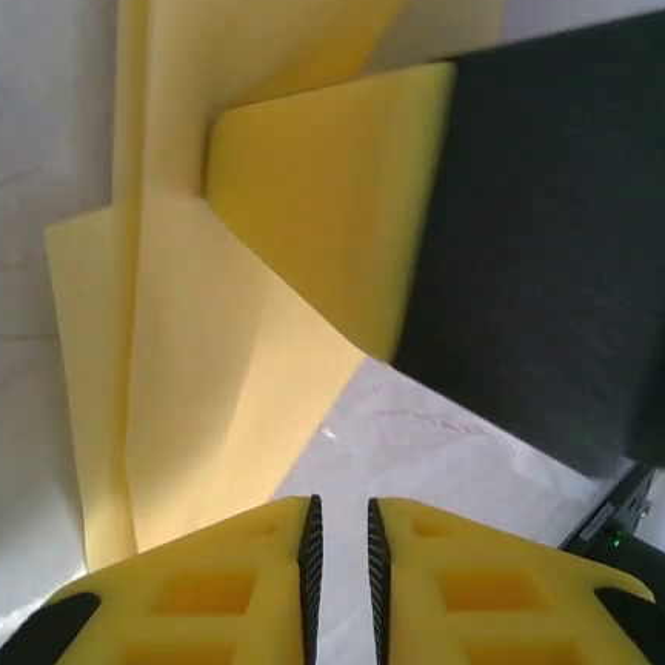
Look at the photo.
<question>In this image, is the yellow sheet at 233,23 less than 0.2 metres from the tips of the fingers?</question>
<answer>yep</answer>
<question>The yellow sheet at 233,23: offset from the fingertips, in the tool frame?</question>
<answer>left: 0.016 metres, up: 0.070 metres, forward: 0.030 metres</answer>
